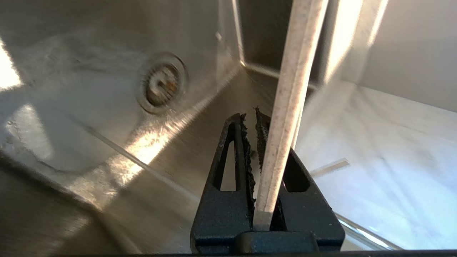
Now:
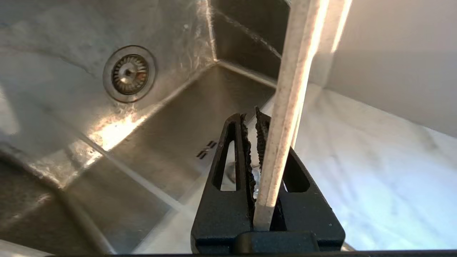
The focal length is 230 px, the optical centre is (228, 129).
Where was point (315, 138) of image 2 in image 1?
[356, 139]
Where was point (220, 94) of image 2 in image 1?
[252, 99]
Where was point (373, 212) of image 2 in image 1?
[437, 218]
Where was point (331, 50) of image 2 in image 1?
[367, 44]
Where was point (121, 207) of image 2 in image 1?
[163, 227]
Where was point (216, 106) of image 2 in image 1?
[250, 112]
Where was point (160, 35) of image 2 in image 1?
[190, 41]
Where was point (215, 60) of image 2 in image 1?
[243, 64]
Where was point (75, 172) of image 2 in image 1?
[113, 192]
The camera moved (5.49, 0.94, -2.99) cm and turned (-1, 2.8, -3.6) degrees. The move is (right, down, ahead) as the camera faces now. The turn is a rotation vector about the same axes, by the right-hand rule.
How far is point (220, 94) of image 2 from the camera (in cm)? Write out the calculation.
Match in image 1: (252, 99)
Lens distortion: small
Corrected for the turn = (252, 99) rotated by (1, -2.8, 3.6) degrees = (243, 96)
Parallax in x = 243 − 220 = 23 px
Pixels from centre = 243 − 228 = 15 px
Depth = (focal length × move right − pixels from centre × move ahead) ÷ parallax = (230 × 5.49 − 15 × (-2.99)) ÷ 23 = (1262.7 − (-44.85)) ÷ 23 = 1307.55 ÷ 23 = 56.9 cm
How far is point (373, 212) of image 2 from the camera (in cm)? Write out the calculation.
Match in image 1: (437, 218)
Lens distortion: small
Corrected for the turn = (437, 218) rotated by (1, -2.8, 3.6) degrees = (411, 222)
Parallax in x = 411 − 373 = 38 px
Pixels from centre = 411 − 228 = 183 px
Depth = (focal length × move right − pixels from centre × move ahead) ÷ parallax = (230 × 5.49 − 183 × (-2.99)) ÷ 38 = (1262.7 − (-547.17)) ÷ 38 = 1809.87 ÷ 38 = 47.6 cm
